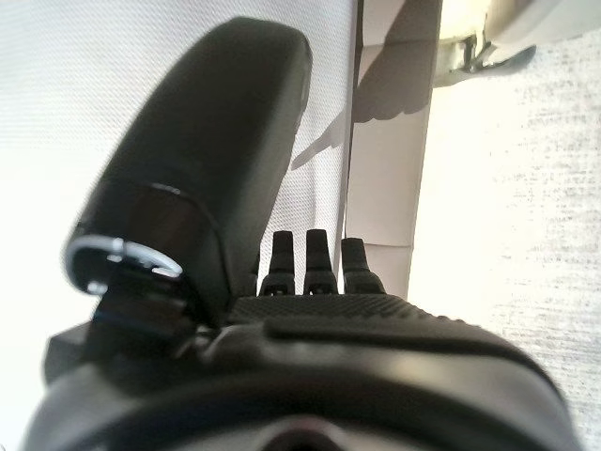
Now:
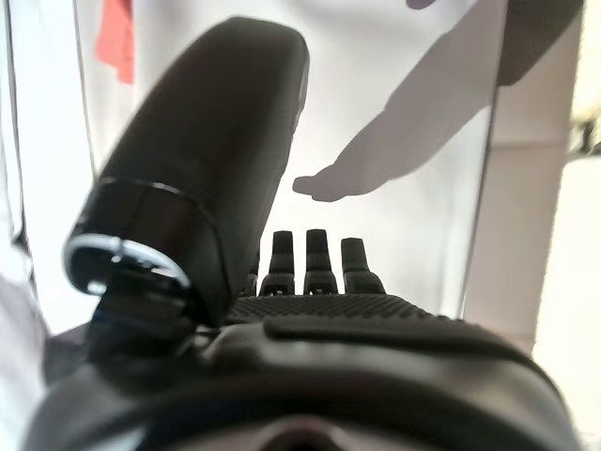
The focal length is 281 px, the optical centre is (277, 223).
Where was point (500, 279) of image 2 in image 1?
[384, 194]
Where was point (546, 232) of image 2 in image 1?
[423, 144]
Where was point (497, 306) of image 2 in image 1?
[382, 221]
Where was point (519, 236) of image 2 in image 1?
[400, 150]
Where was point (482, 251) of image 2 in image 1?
[367, 168]
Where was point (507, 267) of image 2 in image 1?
[390, 182]
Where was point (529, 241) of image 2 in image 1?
[408, 154]
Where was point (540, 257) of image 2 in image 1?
[418, 170]
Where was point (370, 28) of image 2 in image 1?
out of view
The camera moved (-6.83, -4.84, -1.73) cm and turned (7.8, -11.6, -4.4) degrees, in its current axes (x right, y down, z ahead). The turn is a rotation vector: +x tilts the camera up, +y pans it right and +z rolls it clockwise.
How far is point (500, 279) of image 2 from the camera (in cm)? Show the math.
Same point in image 1: (384, 194)
Lens distortion: small
Corrected for the turn = (384, 194) rotated by (-7.8, 11.6, 4.4) degrees = (456, 243)
Disparity in x = 456 - 500 = -44 px
Pixels from centre = 456 - 277 = 179 px
Depth = (focal length × move right - pixels from centre × move ahead) / disparity = (281 × (-6.83) - 179 × (-1.73)) / (-44) = (-1919.23 - (-309.67)) / (-44) = -1609.56 / (-44) = 36.6 cm
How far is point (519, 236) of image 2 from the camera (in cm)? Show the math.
Same point in image 1: (400, 150)
Lens distortion: small
Corrected for the turn = (400, 150) rotated by (-7.8, 11.6, 4.4) degrees = (476, 196)
Disparity in x = 476 - 519 = -43 px
Pixels from centre = 476 - 277 = 199 px
Depth = (focal length × move right - pixels from centre × move ahead) / disparity = (281 × (-6.83) - 199 × (-1.73)) / (-43) = (-1919.23 - (-344.27)) / (-43) = -1574.96 / (-43) = 36.6 cm
